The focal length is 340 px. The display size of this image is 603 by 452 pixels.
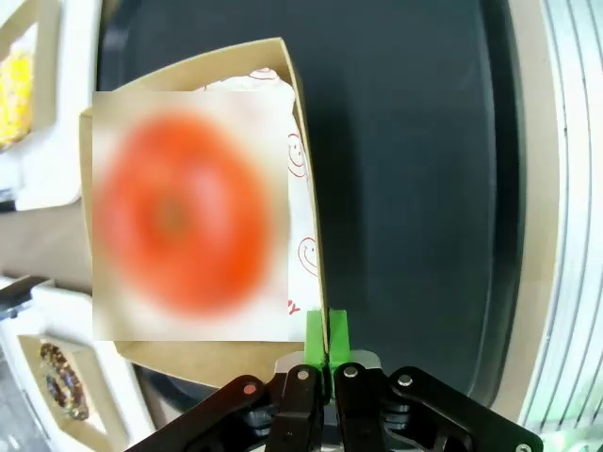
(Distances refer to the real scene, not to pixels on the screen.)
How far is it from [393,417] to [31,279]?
37.3cm

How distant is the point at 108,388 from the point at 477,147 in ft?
1.21

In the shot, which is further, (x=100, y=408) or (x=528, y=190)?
(x=100, y=408)

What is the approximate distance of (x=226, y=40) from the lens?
0.609 ft

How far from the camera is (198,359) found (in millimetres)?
160

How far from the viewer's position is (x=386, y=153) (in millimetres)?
175

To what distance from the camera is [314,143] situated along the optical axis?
0.605 ft

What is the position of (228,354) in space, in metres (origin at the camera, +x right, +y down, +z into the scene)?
(-0.036, 0.061, 0.159)

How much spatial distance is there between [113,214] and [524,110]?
0.21 m

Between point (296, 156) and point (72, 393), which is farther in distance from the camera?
point (72, 393)

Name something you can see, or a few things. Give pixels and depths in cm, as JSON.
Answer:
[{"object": "small cardboard tray", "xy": [307, 188], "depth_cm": 13.5}]

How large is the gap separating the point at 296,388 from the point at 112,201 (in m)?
0.12

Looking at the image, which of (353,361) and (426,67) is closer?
(353,361)

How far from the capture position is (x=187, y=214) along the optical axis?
137 mm

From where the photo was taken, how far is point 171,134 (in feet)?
0.44

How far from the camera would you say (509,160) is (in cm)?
15.2

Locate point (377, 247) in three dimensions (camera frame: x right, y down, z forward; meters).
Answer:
(0.042, 0.009, 0.185)

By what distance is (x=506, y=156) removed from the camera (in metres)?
0.15
